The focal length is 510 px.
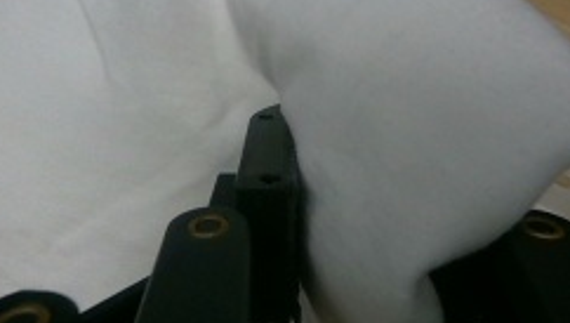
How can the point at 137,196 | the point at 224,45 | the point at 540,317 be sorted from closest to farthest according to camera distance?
the point at 540,317 < the point at 224,45 < the point at 137,196

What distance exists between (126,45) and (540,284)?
98 millimetres

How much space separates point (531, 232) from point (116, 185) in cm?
9.5

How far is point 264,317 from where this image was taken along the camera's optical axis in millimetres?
81

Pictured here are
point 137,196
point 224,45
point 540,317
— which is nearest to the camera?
point 540,317

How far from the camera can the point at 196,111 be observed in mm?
115

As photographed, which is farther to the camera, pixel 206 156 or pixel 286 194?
pixel 206 156

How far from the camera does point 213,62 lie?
0.108 m

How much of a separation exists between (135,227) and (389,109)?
7.9cm

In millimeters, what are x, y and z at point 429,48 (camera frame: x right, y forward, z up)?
(20, 69, 16)

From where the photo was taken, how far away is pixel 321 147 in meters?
0.083

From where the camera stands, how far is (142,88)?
12.0 centimetres

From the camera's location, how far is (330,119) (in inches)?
3.17

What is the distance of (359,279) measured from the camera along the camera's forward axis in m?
0.079

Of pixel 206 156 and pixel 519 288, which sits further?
pixel 206 156

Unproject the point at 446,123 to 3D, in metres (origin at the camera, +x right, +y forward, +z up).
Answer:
(0.022, 0.068, 0.005)

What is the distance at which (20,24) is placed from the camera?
0.429 ft

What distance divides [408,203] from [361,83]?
0.062 feet

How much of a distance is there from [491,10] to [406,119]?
1.8cm

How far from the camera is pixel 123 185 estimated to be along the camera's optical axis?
0.127 meters

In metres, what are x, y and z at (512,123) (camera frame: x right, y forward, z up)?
(0.029, 0.064, 0.005)

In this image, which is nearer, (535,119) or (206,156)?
(535,119)

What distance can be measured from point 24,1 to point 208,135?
0.064 meters
